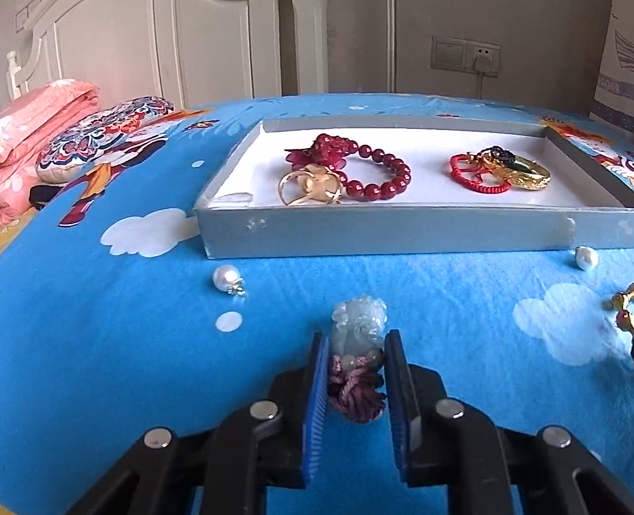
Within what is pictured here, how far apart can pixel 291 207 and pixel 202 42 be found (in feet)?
3.001

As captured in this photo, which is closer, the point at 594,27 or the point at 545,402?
the point at 545,402

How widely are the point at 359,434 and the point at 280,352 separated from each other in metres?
0.049

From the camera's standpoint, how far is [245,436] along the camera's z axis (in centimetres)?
7.1

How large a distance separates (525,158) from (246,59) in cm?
79.1

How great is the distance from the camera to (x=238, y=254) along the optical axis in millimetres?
192

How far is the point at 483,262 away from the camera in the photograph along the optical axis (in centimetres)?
17.7

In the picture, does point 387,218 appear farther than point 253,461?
Yes

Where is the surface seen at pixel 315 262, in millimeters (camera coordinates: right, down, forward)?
(-1, 3, 188)

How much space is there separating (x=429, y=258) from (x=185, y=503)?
0.533 feet

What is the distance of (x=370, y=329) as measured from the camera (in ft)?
0.411

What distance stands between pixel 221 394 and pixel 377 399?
0.201ft

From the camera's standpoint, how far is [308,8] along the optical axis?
687 millimetres

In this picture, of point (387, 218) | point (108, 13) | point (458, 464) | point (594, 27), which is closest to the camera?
point (458, 464)

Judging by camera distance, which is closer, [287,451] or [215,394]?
[287,451]

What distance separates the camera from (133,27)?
81.5 cm

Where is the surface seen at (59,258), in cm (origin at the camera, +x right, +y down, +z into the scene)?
(-19.9, 0.0, 21.6)

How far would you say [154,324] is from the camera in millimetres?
160

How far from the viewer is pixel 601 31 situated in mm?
529

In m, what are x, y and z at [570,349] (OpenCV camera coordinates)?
(0.112, 0.042, 0.123)

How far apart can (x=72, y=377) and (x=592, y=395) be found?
0.764ft

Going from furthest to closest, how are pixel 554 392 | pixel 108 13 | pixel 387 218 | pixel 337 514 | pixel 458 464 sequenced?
pixel 108 13, pixel 387 218, pixel 554 392, pixel 337 514, pixel 458 464

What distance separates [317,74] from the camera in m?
0.785
